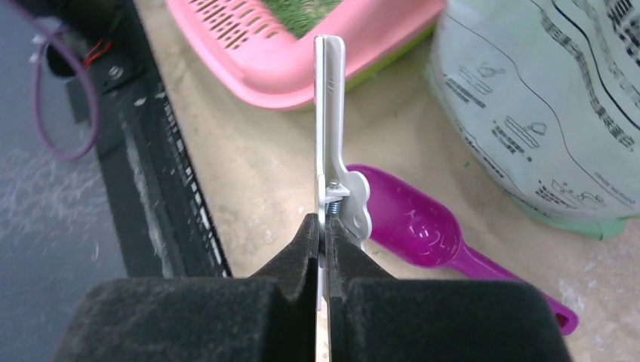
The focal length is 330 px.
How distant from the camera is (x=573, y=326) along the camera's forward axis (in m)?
0.266

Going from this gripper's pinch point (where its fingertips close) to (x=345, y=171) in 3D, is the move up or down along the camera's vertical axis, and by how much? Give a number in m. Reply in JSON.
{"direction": "up", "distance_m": 0.022}

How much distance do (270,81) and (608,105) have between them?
22.2cm

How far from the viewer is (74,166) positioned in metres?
0.410

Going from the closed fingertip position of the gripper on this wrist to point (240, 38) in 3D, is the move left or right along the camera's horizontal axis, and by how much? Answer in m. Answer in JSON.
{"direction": "left", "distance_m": 0.075}

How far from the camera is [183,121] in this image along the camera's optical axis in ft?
1.297

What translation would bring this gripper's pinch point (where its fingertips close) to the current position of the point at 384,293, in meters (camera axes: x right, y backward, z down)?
(0.008, 0.116, -0.004)

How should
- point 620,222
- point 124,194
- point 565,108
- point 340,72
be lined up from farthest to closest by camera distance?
1. point 124,194
2. point 620,222
3. point 565,108
4. point 340,72

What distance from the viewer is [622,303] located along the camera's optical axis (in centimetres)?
27.3

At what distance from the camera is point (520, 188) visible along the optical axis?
0.209 metres

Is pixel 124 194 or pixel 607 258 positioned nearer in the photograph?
pixel 607 258

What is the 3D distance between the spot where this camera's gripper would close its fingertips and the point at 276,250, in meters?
0.208

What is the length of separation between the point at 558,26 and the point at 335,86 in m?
0.115

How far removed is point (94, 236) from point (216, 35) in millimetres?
280

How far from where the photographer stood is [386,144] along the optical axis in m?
0.338

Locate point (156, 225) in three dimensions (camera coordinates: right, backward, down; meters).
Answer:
(-0.194, -0.373, 0.044)

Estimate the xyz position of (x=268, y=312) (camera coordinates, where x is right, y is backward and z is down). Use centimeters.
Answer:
(-0.6, -3.5, 1.3)

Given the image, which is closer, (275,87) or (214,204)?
(275,87)

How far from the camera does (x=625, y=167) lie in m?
0.157

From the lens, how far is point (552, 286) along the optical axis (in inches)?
11.25

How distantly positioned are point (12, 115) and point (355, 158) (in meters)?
0.479

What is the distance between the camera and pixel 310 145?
35.5 cm

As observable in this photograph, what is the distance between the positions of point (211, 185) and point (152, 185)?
0.248ft

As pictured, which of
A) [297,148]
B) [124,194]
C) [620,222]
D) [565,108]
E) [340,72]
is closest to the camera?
[340,72]

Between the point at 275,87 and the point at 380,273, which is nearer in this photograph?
the point at 380,273

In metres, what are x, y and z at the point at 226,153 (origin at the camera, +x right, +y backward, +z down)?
(-0.114, -0.376, -0.038)

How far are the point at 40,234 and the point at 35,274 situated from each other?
4.8cm
